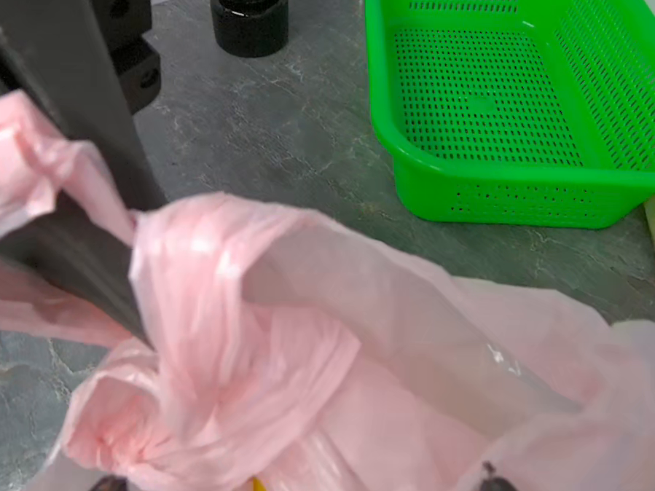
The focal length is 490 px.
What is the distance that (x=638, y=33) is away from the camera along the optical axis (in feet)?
1.528

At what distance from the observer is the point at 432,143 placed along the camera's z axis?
498 mm

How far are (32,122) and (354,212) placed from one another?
0.382 m

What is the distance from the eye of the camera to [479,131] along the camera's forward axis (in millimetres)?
509

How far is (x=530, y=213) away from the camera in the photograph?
419 mm

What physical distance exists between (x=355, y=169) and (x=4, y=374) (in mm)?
333

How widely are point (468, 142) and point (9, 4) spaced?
1.520 ft

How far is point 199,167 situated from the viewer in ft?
1.528

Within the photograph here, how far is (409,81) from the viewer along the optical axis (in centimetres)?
55.2

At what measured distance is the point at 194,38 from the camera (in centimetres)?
58.4

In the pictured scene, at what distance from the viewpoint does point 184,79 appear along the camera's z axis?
0.540 meters

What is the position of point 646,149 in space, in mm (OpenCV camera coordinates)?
(271, -77, 437)

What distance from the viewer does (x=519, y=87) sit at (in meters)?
0.553

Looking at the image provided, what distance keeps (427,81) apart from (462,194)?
0.210 metres

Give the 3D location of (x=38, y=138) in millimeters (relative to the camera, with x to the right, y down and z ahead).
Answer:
(-44, -15, 71)

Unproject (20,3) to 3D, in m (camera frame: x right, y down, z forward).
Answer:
(-0.059, -0.043, 0.088)
